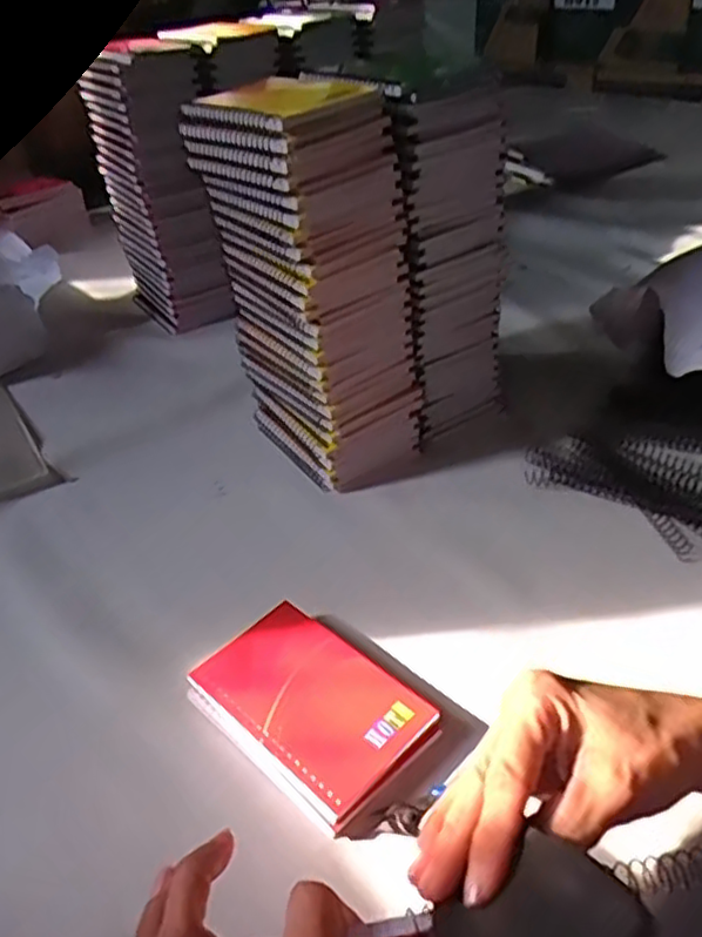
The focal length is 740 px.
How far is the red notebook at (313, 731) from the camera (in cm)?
43.5
